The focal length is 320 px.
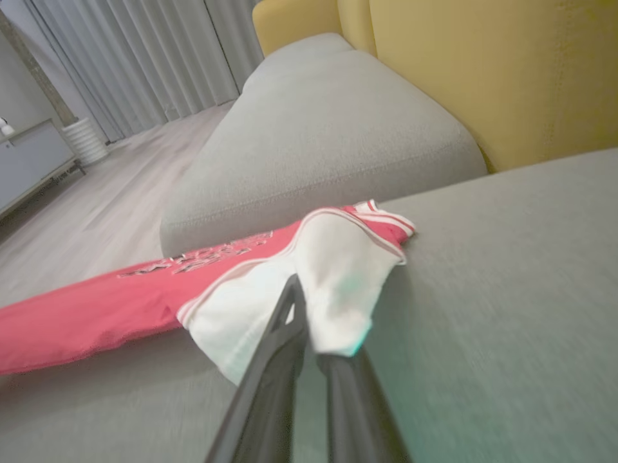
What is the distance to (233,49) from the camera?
3.226 m

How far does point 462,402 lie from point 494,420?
0.014 metres

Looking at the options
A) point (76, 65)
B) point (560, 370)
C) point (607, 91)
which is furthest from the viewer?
point (76, 65)

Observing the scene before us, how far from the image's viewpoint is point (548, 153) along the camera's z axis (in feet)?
1.374

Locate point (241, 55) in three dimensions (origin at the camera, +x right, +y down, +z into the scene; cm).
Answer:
(-66.8, -173.9, 325.7)

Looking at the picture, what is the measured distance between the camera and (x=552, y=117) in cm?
39.8

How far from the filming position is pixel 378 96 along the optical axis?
668mm

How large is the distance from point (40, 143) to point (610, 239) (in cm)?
327.6

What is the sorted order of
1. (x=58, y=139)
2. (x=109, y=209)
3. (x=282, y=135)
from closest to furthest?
(x=282, y=135) < (x=109, y=209) < (x=58, y=139)

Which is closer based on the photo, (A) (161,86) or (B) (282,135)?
(B) (282,135)

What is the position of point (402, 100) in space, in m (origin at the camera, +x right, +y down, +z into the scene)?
(0.178, -0.250, 0.627)

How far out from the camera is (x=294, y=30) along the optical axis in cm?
239.1

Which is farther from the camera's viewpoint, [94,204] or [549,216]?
[94,204]

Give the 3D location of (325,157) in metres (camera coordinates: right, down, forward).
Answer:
(0.026, -0.117, 0.519)

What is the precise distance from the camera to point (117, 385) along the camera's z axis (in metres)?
0.208

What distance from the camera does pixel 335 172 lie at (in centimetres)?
49.8

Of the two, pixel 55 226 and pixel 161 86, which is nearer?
pixel 55 226

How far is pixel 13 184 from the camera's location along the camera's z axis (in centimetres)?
213.2

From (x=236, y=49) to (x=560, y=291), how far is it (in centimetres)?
365.8

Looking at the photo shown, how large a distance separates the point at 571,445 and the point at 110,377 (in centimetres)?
26.9

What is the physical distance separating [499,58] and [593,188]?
10.76 inches

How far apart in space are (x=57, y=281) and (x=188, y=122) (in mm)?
2347

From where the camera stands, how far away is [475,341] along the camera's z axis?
0.539 feet
